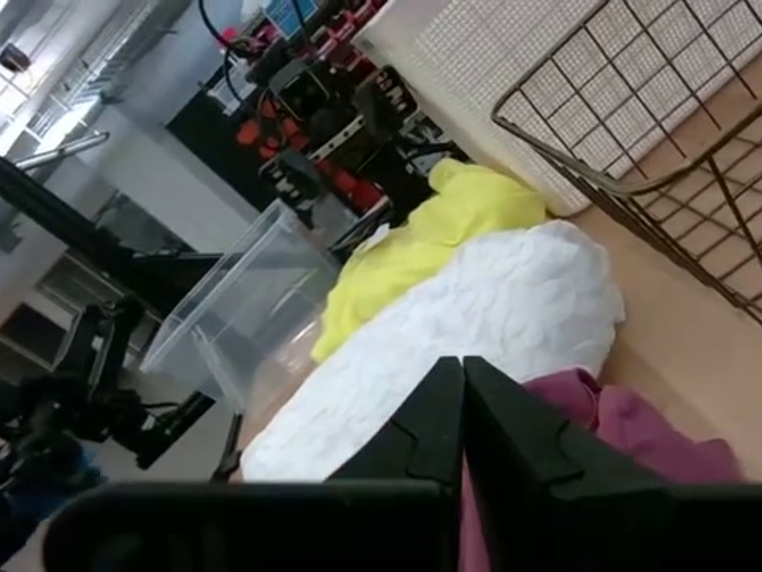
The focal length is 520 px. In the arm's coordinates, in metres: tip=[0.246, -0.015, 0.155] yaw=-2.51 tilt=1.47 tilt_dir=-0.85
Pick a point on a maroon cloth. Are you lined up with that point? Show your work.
Maroon cloth: at (643, 437)
Spot straight below the gripper: below the image
Error right in the image ≈ 0.008 m
Error up in the image ≈ 0.051 m
Image right, in the arm's axes = (cos(yaw), sin(yaw)) = (cos(-2.51), sin(-2.51)) = (-0.807, -0.590)
Image up, in the arm's axes = (-sin(yaw), cos(yaw)) = (0.590, -0.807)
Move = error right × image right + error up × image up = 0.008 × (-0.807, -0.590) + 0.051 × (0.590, -0.807) = (0.024, -0.046) m
Goal = tip + move = (0.246, -0.015) + (0.024, -0.046) = (0.270, -0.061) m
Distance to move = √(0.024² + (-0.046)²) = 0.052 m
Lined up (within 0.02 m)? 0.052 ≥ 0.02, so no
